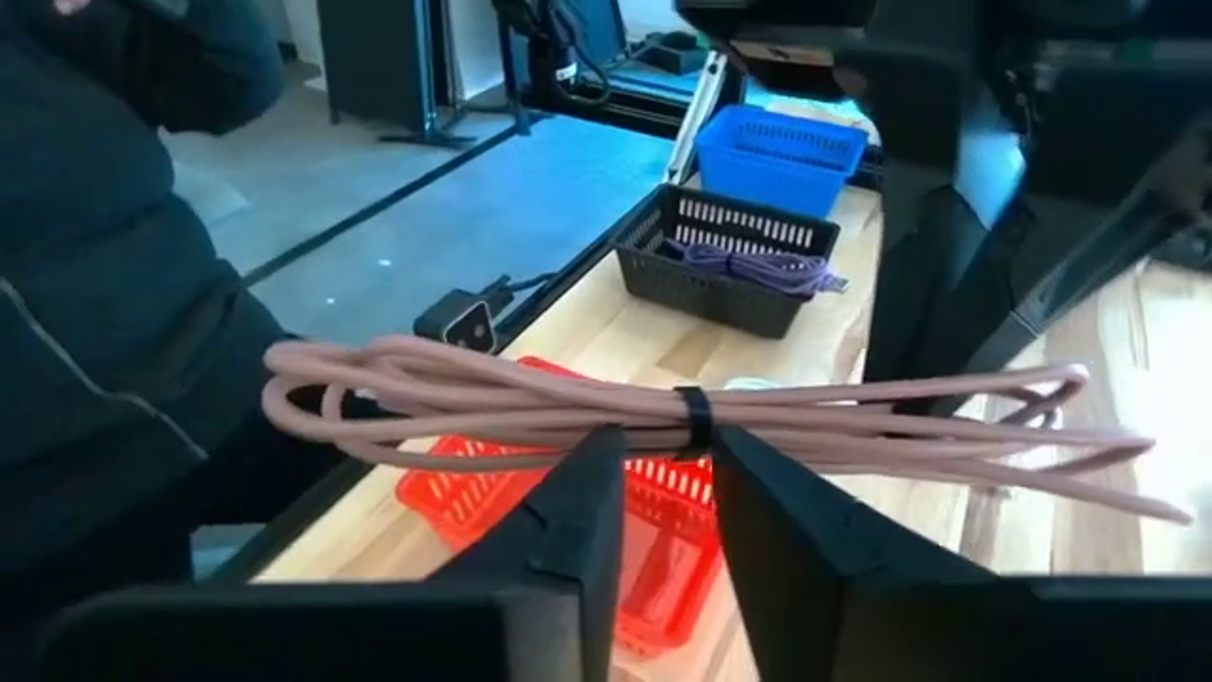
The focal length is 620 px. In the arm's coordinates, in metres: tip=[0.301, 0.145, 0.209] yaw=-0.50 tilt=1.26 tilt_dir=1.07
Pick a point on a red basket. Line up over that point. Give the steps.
Red basket: pixel (464, 501)
Going straight down, the gripper lands at: (675, 449)
Offset right in the picture ≈ -0.093 m
Offset up in the picture ≈ 0.136 m, ignoring height (the point only appears below the landing spot because of the viewpoint)
Picture right, in the arm's axes = (cos(yaw), sin(yaw)) = (cos(-0.50), sin(-0.50)) = (0.878, -0.479)
Picture up, in the arm's axes = (-sin(yaw), cos(yaw)) = (0.479, 0.878)
Move = offset right · picture right + offset up · picture up = -0.093 · (0.878, -0.479) + 0.136 · (0.479, 0.878) = (-0.017, 0.164) m
Target = tip + move = (0.301, 0.145) + (-0.017, 0.164) = (0.284, 0.309) m
Distance to move = √((-0.017)² + 0.164²) = 0.165 m
Lined up before moving (within 0.02 m)? 0.165 ≥ 0.02, so no
